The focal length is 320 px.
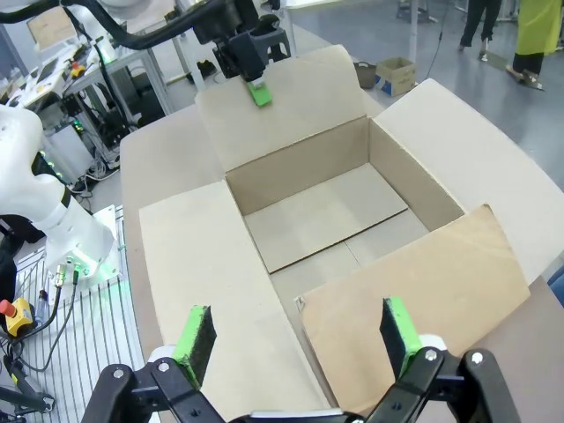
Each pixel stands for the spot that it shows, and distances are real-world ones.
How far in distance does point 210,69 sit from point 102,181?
1416mm

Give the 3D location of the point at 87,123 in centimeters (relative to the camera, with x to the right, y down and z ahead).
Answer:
(-130.6, -64.7, 178.8)

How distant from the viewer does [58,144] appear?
178.6cm

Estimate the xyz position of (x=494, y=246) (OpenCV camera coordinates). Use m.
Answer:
(0.220, 0.027, 0.279)

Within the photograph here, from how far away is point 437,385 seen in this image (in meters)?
0.088

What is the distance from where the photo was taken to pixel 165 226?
391mm

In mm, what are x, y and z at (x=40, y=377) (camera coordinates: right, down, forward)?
(-565, 368, 522)

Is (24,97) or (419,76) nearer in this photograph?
(24,97)

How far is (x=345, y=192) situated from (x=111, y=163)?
1.959m

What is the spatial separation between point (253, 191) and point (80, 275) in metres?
0.489

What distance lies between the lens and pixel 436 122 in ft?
1.351

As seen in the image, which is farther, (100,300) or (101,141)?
(101,141)

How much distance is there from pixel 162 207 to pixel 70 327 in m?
0.461

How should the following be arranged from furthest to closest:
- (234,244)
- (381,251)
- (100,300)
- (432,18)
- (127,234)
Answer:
(432,18)
(100,300)
(127,234)
(381,251)
(234,244)

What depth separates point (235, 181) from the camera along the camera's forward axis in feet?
1.524

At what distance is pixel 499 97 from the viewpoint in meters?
1.888

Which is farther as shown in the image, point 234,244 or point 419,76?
point 419,76

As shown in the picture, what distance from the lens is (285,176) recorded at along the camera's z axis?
49.3 cm

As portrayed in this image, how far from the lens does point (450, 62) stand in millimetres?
2229

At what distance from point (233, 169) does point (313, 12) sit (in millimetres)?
1304

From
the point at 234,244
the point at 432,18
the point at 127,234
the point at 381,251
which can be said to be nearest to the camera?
the point at 234,244

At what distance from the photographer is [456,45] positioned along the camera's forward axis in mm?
2413

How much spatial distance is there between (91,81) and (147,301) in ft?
5.787
